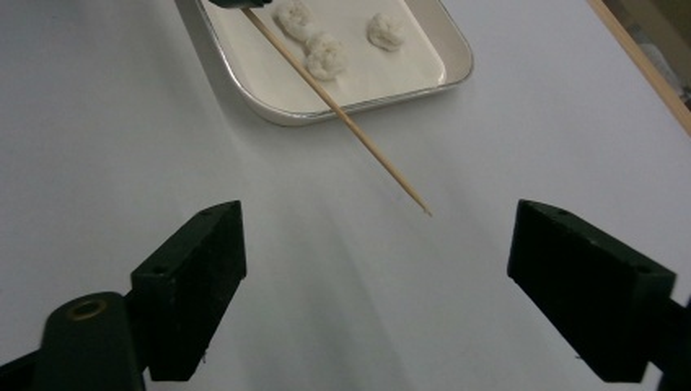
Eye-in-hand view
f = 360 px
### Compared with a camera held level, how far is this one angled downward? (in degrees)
59

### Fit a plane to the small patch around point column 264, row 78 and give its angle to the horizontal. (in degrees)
1

